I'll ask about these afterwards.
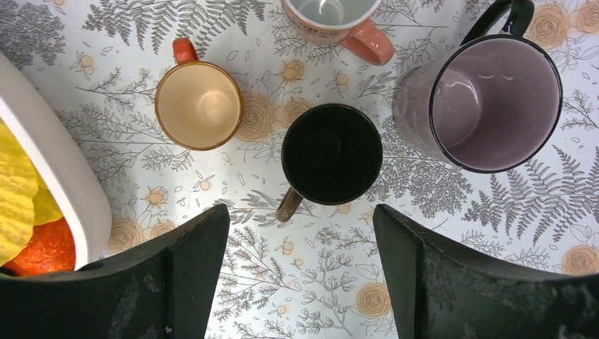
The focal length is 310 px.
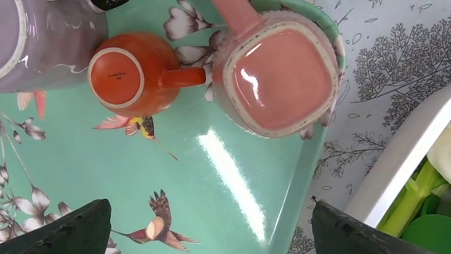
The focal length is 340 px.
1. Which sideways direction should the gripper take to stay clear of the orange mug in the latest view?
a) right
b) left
a
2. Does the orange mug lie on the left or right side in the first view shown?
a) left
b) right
a
